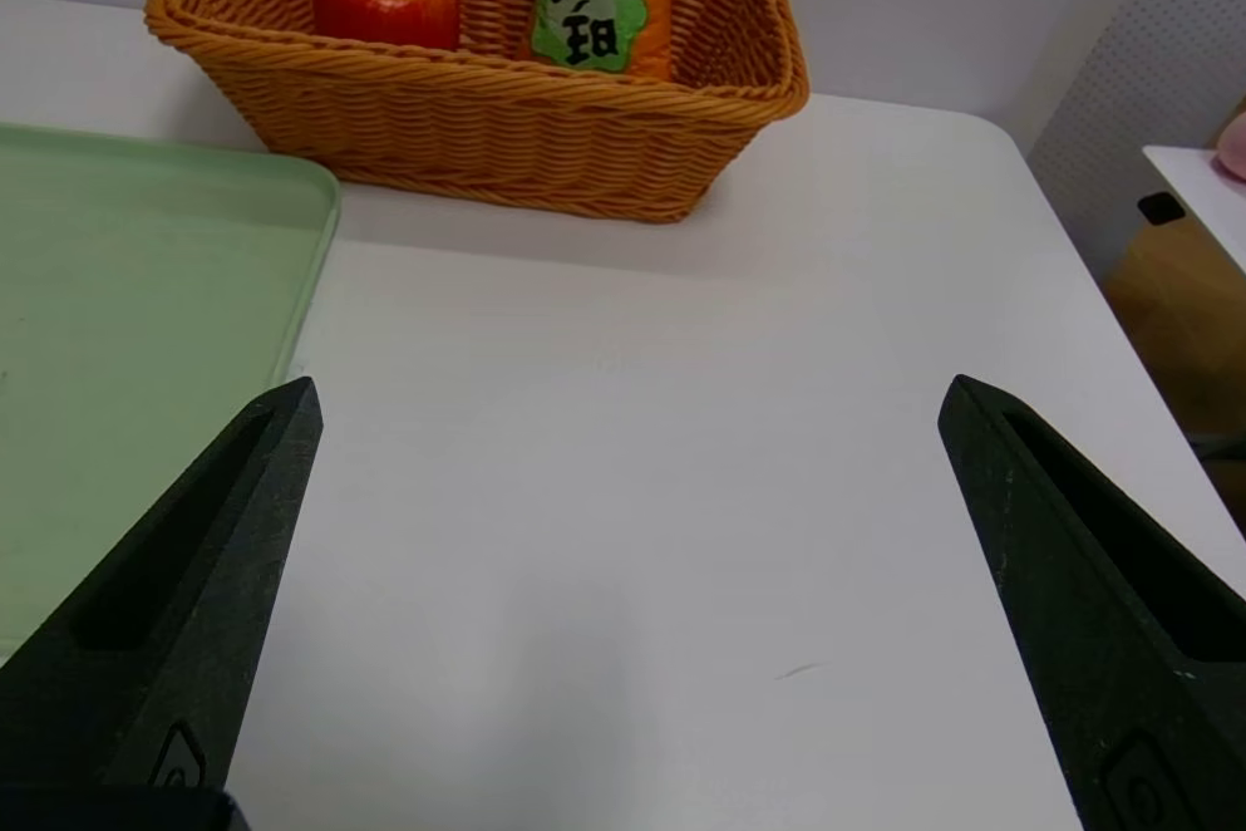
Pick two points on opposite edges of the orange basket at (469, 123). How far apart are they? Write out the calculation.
True size ≈ 26.0 cm
Edge pixels: (232, 101), (804, 101)
Size in pixels = 804 - 232 = 572 px
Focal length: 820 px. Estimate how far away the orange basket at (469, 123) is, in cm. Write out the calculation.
Depth = focal length × true size / size in pixels = 820 × 26.0 / 572 = 37.3 cm
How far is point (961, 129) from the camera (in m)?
0.53
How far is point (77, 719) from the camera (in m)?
0.07
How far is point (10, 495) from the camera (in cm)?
28.0
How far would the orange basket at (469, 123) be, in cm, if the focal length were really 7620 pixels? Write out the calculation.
Depth = focal length × true size / size in pixels = 7620 × 26.0 / 572 = 346.4 cm
